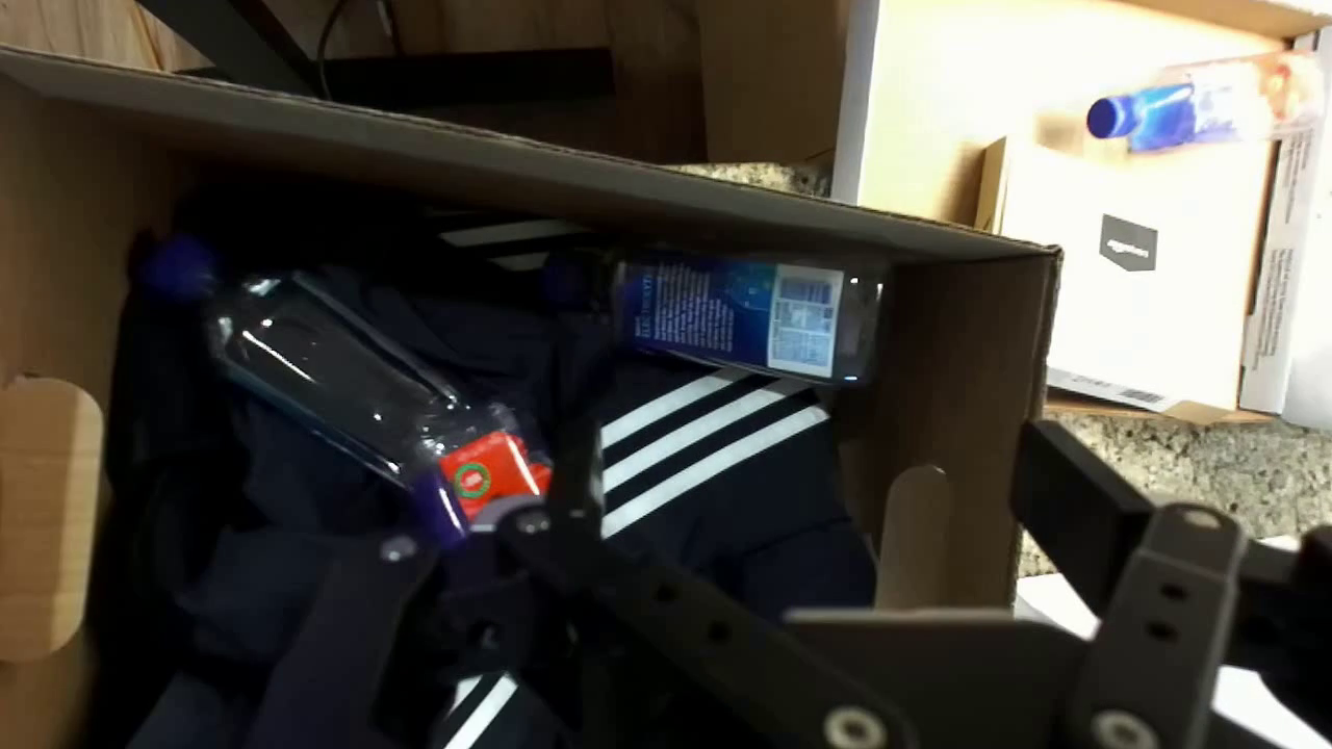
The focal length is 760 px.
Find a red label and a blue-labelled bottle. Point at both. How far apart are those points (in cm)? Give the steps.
Red label: at (495, 468), depth ≈ 35.5 cm
Blue-labelled bottle: at (734, 312), depth ≈ 36.6 cm
Gap in the image plane ≈ 13.4 cm
Depth gap = 36.6 − 35.5 = 1.1 cm
Total distance = √(gap in the image plane² + depth gap²) = √(13.4² + 1.1²) = 13.4 cm
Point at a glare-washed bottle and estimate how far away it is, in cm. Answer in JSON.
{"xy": [1207, 108], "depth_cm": 59.1}
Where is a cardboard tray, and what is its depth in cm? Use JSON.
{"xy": [956, 82], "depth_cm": 56.3}
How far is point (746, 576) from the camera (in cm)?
38.0
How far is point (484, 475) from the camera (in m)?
0.354
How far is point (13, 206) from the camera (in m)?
0.257
